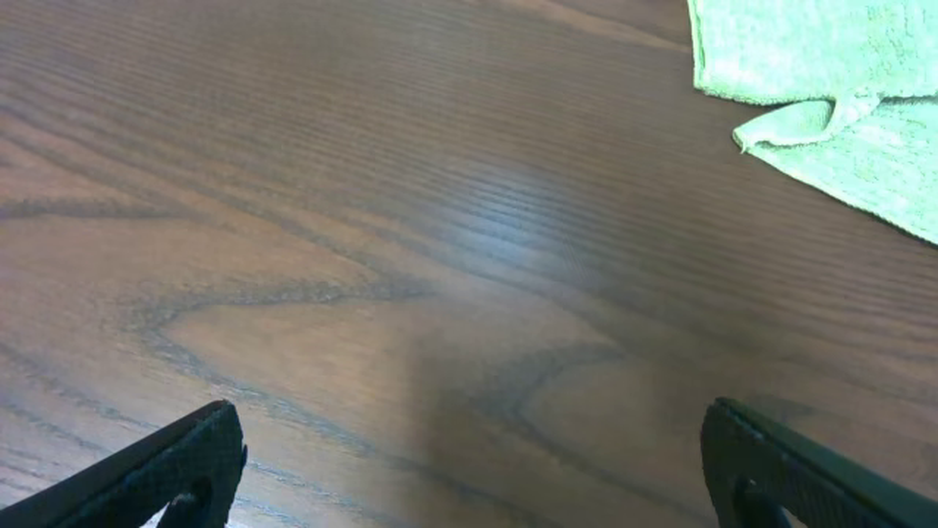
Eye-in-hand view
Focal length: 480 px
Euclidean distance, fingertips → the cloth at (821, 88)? 27.7 centimeters
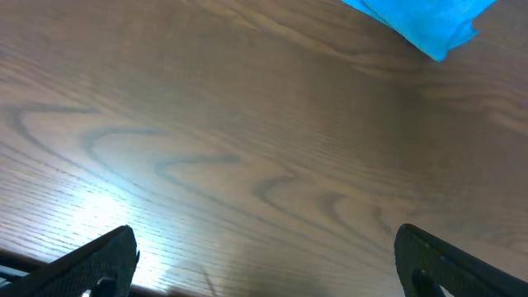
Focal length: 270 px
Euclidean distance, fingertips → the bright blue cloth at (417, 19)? 39.7 centimeters
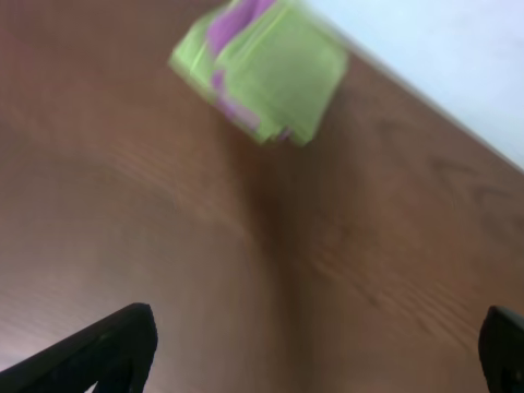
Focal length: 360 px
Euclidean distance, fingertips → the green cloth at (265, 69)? 36.1 centimeters
